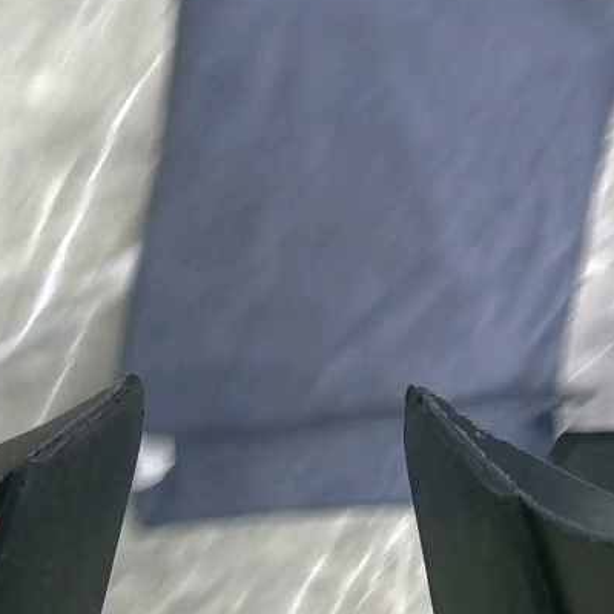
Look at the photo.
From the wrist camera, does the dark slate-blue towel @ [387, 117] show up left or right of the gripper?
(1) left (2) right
(2)
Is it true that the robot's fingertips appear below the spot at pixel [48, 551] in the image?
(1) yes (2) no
(2)
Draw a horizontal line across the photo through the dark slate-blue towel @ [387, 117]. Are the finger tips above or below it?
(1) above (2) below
(2)
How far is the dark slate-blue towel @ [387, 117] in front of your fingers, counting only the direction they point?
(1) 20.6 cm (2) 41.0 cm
(1)
